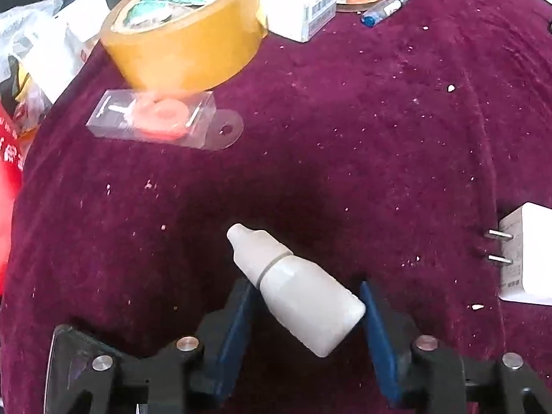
1. Please check if the white dropper bottle at pixel <302, 293>'s width goes beyond 1.2 cm.
Yes
2. Measure the purple tablecloth at pixel <370, 133> to the yellow tape roll at pixel <181, 36>, straight line.
11.6 cm
3. Estimate the distance between the camera and the white dropper bottle at pixel <302, 293>.
9.9 cm
